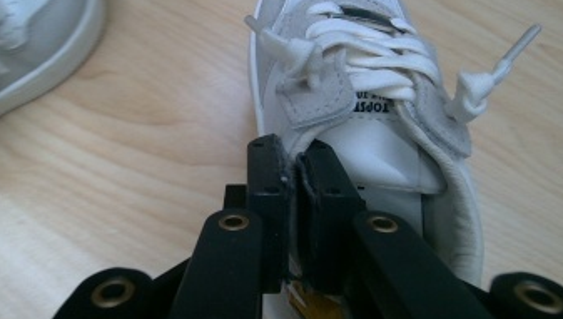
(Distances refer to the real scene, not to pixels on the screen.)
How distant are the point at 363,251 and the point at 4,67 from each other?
0.590 feet

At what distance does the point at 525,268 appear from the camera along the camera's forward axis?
0.194m

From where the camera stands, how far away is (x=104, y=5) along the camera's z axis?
7.70 inches

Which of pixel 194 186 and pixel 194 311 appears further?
pixel 194 186

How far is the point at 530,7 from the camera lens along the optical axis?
0.240 metres

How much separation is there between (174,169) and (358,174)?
0.113m

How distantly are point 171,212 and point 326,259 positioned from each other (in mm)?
120

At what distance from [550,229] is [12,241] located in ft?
0.901

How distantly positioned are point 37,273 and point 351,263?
16.2 cm

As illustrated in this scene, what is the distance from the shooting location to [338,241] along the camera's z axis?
79 millimetres

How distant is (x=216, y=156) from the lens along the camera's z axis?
19.1 centimetres

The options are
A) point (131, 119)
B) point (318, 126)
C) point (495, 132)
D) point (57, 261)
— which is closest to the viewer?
point (318, 126)

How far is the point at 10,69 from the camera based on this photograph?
162 millimetres

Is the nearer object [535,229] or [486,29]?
[535,229]

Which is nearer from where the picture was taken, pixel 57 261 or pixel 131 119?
pixel 57 261

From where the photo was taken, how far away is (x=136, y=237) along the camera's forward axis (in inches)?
6.89

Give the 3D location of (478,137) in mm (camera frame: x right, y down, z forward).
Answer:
(110, -12, 211)

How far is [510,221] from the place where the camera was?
200 mm

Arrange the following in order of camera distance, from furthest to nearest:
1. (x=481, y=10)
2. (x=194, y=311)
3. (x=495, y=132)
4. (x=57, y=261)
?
(x=481, y=10)
(x=495, y=132)
(x=57, y=261)
(x=194, y=311)

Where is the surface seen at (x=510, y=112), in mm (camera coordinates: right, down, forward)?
(132, -27, 218)

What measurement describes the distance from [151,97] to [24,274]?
0.351ft

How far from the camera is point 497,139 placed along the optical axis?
212mm

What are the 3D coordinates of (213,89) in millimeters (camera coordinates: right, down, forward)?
(-39, -39, 201)
